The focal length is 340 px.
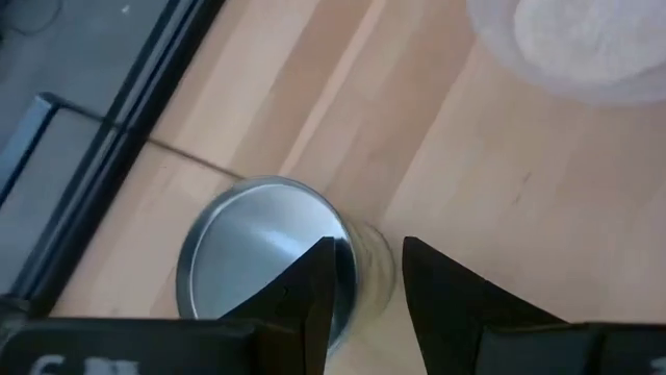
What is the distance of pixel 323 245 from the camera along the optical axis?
9.7cm

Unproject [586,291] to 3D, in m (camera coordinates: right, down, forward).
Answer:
(0.152, 0.060, 0.202)

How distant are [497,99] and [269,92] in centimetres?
18.6

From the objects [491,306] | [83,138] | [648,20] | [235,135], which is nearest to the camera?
[491,306]

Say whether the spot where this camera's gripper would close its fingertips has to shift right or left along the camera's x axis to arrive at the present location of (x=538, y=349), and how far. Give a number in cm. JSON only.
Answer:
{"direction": "right", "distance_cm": 1.7}

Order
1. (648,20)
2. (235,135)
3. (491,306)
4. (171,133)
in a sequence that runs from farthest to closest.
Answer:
1. (171,133)
2. (235,135)
3. (648,20)
4. (491,306)

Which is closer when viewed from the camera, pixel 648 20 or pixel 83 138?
pixel 648 20

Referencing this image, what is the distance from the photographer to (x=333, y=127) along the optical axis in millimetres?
272

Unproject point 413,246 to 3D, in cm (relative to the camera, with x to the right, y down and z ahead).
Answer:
(2.3, 1.6, 9.8)

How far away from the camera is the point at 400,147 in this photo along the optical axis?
0.253 metres

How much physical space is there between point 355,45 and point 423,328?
25.1 centimetres

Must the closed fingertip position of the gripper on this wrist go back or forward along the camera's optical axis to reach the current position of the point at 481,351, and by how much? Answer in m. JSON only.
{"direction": "back", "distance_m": 0.051}

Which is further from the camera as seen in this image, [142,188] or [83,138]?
[83,138]

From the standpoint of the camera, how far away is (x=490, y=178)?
0.230 meters

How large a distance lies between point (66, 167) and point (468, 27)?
41.3 centimetres

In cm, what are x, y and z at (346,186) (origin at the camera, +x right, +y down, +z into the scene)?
(0.8, -0.3, 25.9)

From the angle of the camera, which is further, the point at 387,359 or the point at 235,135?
the point at 235,135

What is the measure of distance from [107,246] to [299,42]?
0.261m

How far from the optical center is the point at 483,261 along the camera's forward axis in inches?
8.71

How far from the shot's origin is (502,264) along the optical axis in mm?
218

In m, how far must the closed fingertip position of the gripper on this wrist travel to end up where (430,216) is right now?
0.139

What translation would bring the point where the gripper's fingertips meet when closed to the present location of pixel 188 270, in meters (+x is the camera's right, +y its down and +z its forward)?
(-0.065, 0.010, 0.015)

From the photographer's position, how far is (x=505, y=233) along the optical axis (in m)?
0.221

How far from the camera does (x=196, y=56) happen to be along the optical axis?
33.1 centimetres

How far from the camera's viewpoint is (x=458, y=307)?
0.067 metres

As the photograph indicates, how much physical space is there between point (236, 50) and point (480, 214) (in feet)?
0.849

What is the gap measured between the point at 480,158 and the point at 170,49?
0.299 m
